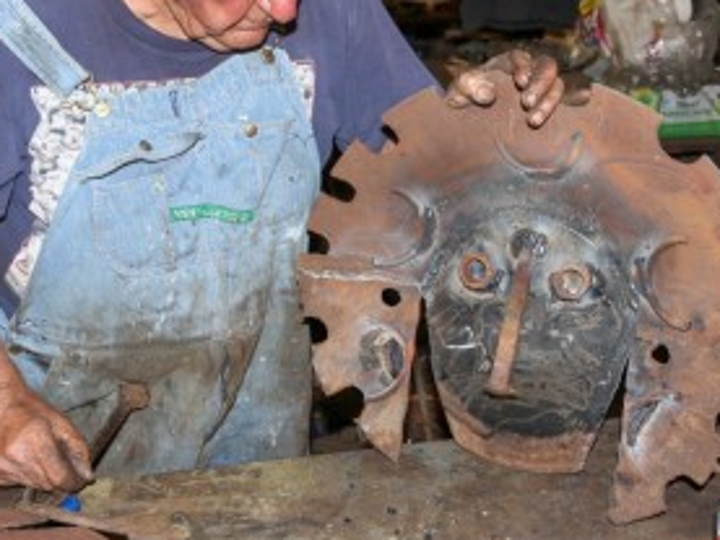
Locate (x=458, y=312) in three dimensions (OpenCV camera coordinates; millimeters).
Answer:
(154, 66, 1555)

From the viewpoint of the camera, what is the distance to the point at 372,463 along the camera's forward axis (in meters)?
1.69

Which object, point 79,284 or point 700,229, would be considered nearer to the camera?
point 700,229

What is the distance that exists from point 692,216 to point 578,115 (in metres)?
0.23

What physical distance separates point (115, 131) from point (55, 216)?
19 cm

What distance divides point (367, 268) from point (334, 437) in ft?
4.50

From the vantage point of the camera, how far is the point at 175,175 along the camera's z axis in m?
1.76

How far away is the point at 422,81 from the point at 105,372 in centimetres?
80

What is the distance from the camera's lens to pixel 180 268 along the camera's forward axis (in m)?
1.84

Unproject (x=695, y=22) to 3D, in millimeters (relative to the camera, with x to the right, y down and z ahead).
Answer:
(1571, -1163, 4574)

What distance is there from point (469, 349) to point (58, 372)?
778 millimetres

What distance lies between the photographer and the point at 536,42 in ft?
15.0

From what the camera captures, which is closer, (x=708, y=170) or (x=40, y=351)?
(x=708, y=170)

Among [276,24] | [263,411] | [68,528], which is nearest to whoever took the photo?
[68,528]

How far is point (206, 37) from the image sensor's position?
1.68m

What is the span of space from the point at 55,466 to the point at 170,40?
72cm

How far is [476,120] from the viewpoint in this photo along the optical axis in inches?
59.9

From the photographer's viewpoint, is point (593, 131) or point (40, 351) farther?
point (40, 351)

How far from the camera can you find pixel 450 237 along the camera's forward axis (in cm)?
156

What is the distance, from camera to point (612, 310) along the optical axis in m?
1.52

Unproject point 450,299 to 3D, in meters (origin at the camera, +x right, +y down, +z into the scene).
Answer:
(0.14, 0.05, 1.56)

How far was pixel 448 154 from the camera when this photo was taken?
1.54m

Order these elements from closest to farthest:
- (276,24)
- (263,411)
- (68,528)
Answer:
(68,528), (276,24), (263,411)
